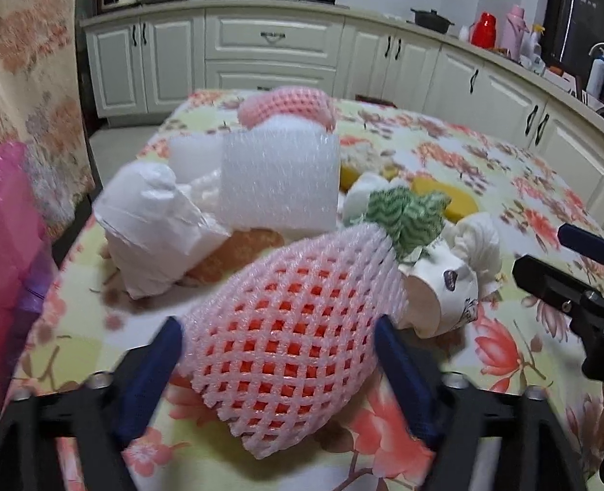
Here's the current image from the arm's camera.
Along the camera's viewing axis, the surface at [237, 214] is 15 centimeters out.
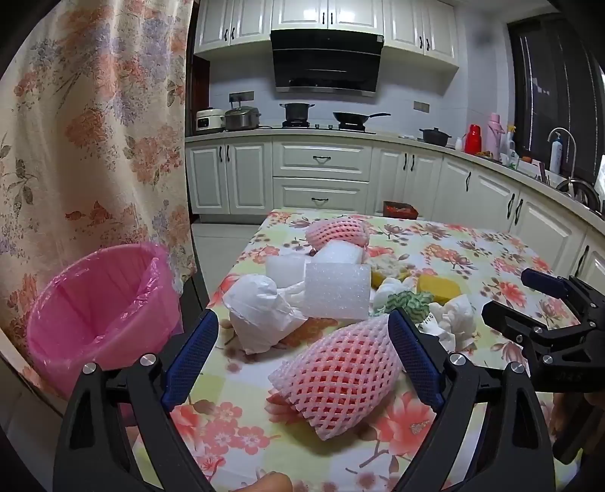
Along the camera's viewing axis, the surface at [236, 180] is 174 centimeters out.
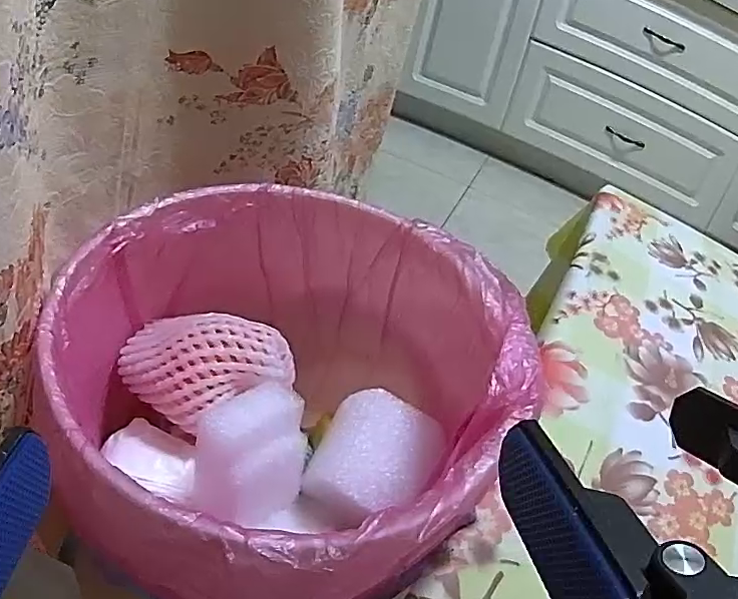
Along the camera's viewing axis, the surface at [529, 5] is 159 centimeters out.
